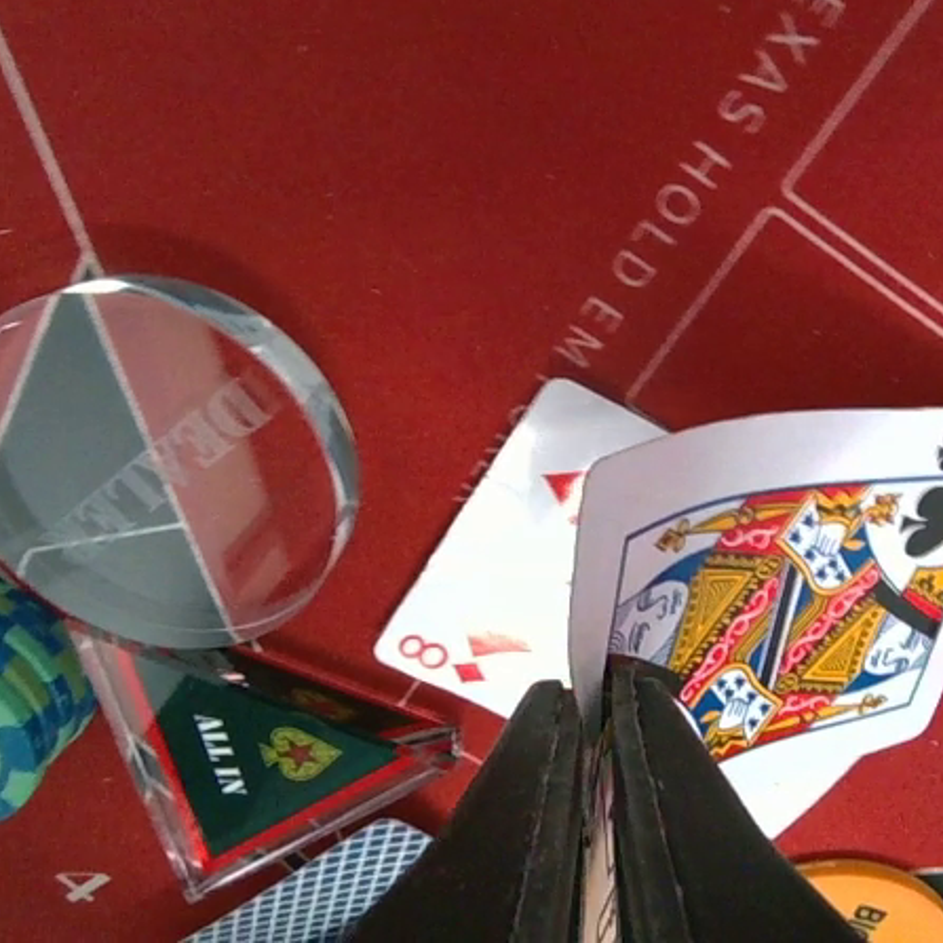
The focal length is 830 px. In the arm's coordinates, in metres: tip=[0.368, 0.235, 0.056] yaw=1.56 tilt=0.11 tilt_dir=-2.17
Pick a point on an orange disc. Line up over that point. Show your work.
Orange disc: at (882, 901)
Where the gripper would land: (598, 723)
Gap right in the image ~ 0.052 m
Gap up in the image ~ -0.076 m
Image right, in the arm's axes = (cos(yaw), sin(yaw)) = (cos(1.56), sin(1.56)) = (0.011, 1.000)
Image up, in the arm's axes = (-sin(yaw), cos(yaw)) = (-1.000, 0.011)
Move = gap right * image right + gap up * image up = 0.052 * (0.011, 1.000) + (-0.076) * (-1.000, 0.011) = (0.077, 0.051) m
New position = tip + move = (0.368, 0.235) + (0.077, 0.051) = (0.445, 0.286) m
Distance to move = sqrt(0.077**2 + 0.051**2) = 0.092 m
Lined up before moving (within 0.02 m)? 0.092 >= 0.02, so no
